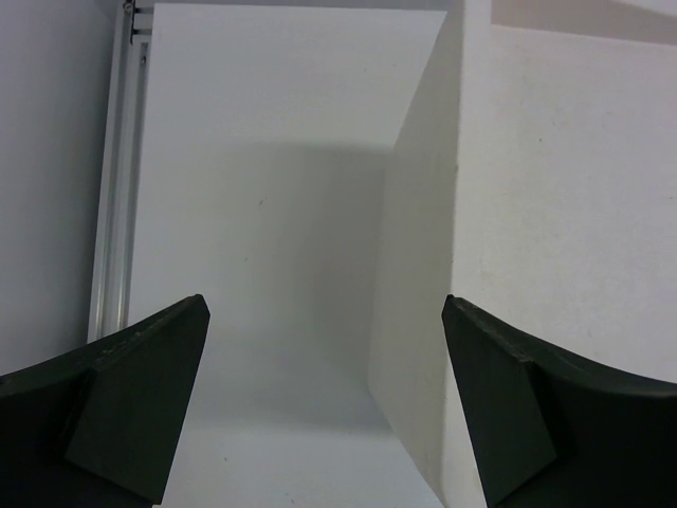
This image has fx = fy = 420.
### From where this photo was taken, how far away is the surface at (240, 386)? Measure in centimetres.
42 centimetres.

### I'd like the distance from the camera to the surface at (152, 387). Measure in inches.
4 inches.

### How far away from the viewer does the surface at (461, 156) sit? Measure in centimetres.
18 centimetres.

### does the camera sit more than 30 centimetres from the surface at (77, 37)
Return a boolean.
True

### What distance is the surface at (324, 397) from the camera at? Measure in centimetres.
42 centimetres.

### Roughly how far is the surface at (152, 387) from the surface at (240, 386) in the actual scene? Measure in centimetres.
34 centimetres.

